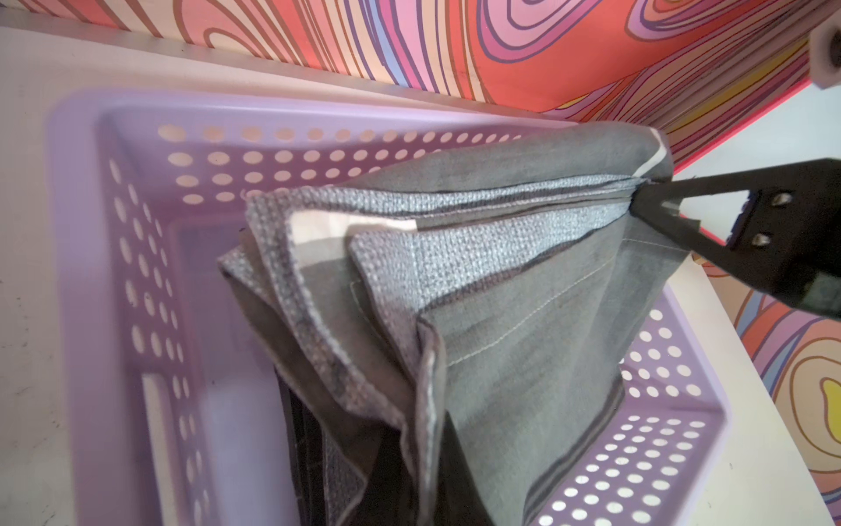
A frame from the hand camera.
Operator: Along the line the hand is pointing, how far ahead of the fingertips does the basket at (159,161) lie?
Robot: Around 6.9 cm
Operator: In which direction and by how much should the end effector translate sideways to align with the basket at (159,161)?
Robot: Left: 11.4 cm
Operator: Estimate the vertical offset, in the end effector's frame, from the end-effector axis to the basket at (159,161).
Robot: Up: 6.6 cm
